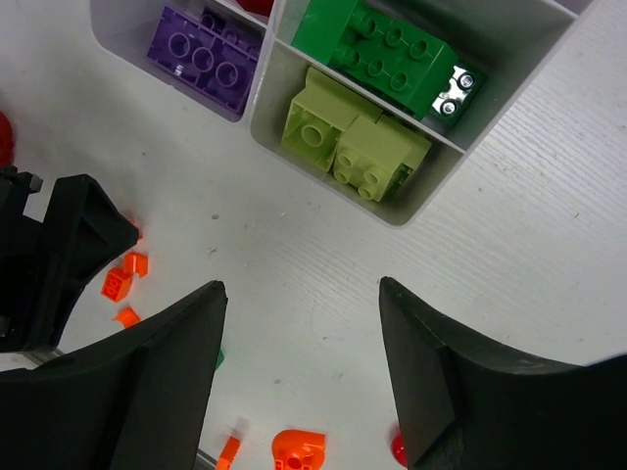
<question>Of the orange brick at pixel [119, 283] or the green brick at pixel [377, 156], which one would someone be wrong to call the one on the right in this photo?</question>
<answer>the orange brick</answer>
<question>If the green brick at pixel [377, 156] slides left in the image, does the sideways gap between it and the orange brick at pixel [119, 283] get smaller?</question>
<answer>yes</answer>
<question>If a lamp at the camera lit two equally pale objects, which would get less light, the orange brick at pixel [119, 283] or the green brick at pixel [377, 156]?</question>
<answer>the orange brick</answer>
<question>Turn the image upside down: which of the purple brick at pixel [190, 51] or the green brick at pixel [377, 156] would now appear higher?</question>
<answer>the green brick</answer>
